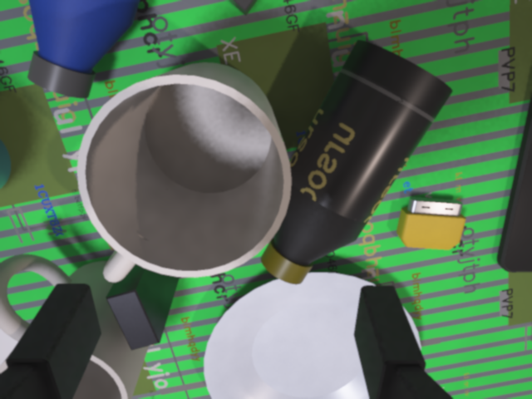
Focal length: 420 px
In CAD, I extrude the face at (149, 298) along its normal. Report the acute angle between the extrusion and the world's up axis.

90°

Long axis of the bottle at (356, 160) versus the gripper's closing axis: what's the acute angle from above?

63°

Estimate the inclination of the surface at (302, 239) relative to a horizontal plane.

32°

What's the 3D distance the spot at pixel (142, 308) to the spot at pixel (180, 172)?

87 millimeters

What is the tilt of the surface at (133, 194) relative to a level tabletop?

90°

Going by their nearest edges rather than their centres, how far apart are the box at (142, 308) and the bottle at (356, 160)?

60 millimeters

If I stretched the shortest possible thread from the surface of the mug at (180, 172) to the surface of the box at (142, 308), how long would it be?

6 millimeters

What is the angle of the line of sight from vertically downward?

20°

